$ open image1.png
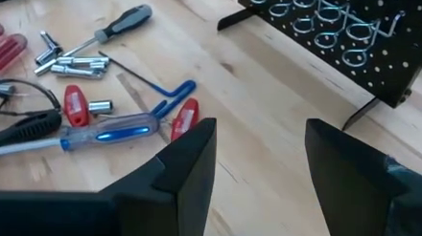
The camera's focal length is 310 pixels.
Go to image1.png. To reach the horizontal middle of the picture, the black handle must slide right.
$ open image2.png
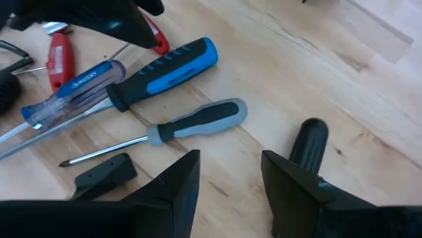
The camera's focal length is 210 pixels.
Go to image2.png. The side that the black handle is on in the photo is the right.
